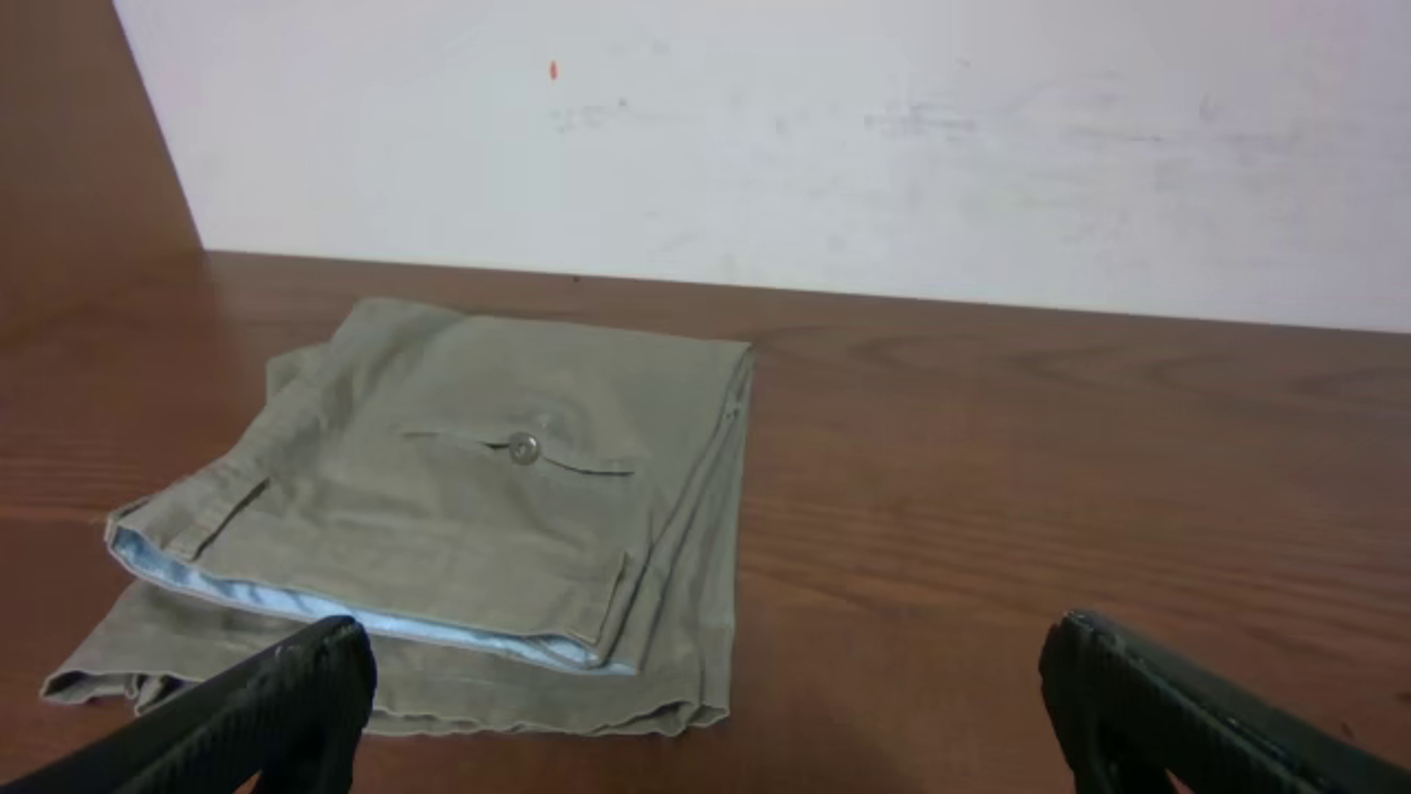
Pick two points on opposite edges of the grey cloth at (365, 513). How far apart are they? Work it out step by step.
True size ≈ 25.3 cm
Edges: (160, 494), (735, 549)
Apparent size = √((735 − 160)² + (549 − 494)²) = 578 px
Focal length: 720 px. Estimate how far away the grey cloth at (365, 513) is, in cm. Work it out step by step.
Depth = focal length × true size / apparent size = 720 × 25.3 / 578 = 31.5 cm
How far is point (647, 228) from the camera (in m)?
0.589
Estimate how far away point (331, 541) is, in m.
0.308
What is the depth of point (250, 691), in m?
0.071
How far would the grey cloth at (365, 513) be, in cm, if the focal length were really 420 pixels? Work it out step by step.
Depth = focal length × true size / apparent size = 420 × 25.3 / 578 = 18.4 cm
